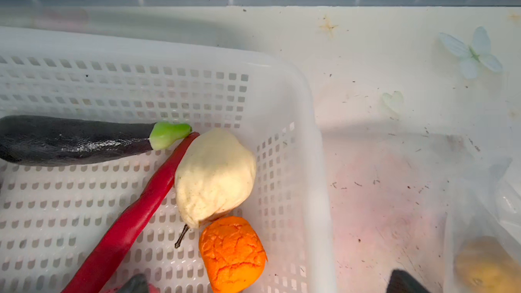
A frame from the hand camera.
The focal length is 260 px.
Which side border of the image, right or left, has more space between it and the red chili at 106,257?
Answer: right
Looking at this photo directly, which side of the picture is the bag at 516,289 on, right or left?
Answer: right
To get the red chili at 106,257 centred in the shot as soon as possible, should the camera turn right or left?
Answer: left
